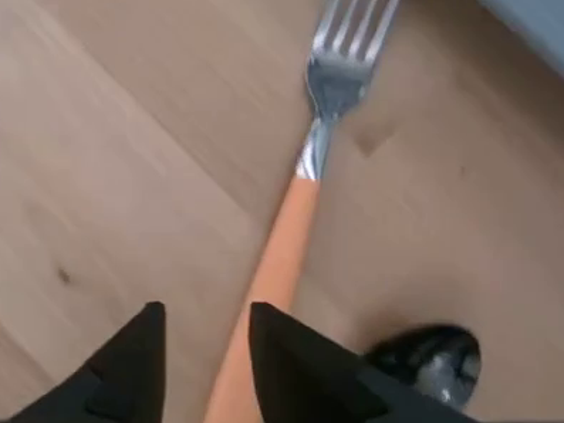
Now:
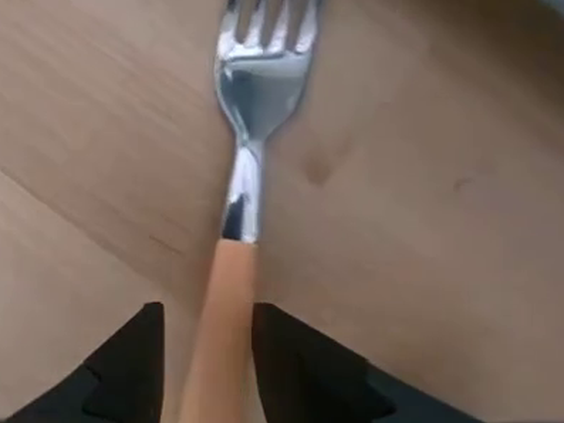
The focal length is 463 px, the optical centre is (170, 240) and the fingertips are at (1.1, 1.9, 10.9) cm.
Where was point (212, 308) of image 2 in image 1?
[280, 227]
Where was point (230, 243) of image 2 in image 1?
[301, 179]
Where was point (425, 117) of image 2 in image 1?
[446, 120]
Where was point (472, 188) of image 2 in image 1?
[471, 176]
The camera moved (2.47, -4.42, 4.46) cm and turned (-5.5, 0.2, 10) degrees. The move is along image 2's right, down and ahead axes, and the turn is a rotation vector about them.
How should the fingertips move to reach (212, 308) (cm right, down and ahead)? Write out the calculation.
In image 1: (280, 227)
Lens distortion: small
Corrected for the turn = (280, 227) rotated by (5.5, -0.2, -10) degrees = (271, 164)
Shift in y = 164 − 308 = -144 px
Pixels from centre = 164 − 240 = -76 px
Depth = (focal length × move down − pixels from centre × move ahead) / shift = (463 × (-4.42) − (-76) × 4.46) / (-144) = (-2046.46 − (-338.96)) / (-144) = -1707.5 / (-144) = 11.9 cm
Right of the camera = (x − centre x) × depth / focal length = (212 − 170) × 11.9 / 463 = 1.1 cm
Down from the camera = (y − centre y) × depth / focal length = (308 − 240) × 11.9 / 463 = 1.7 cm
Offset = (right, down, depth) − fingertips = (1.1, 1.7, 11.9) − (1.1, 1.9, 10.9) = (0.0, -0.2, 1.0) cm
If I closed now, would that point be between the fingertips? maybe
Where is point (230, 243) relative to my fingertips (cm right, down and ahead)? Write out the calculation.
In image 1: (301, 179)
Lens distortion: small
Corrected for the turn = (301, 179) rotated by (5.5, -0.2, -10) degrees = (285, 111)
Shift in y = 111 − 243 = -132 px
Pixels from centre = 111 − 240 = -129 px
Depth = (focal length × move down − pixels from centre × move ahead) / shift = (463 × (-4.42) − (-129) × 4.46) / (-132) = (-2046.46 − (-575.34)) / (-132) = -1471.12 / (-132) = 11.1 cm
Right of the camera = (x − centre x) × depth / focal length = (230 − 170) × 11.1 / 463 = 1.4 cm
Down from the camera = (y − centre y) × depth / focal length = (243 − 240) × 11.1 / 463 = 0.1 cm
Offset = (right, down, depth) − fingertips = (1.4, 0.1, 11.1) − (1.1, 1.9, 10.9) = (0.3, -1.8, 0.2) cm
If I closed now, would that point be between the fingertips? maybe
